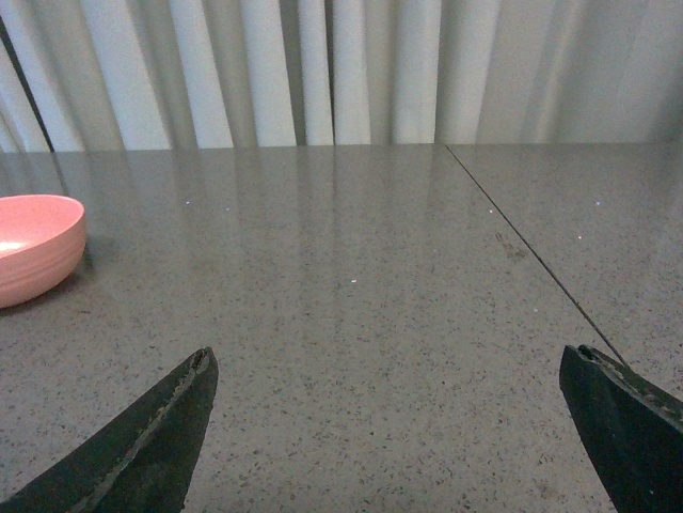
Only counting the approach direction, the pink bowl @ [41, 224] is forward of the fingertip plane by 27cm.
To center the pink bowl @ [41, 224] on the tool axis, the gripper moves 28cm left and 9cm down.
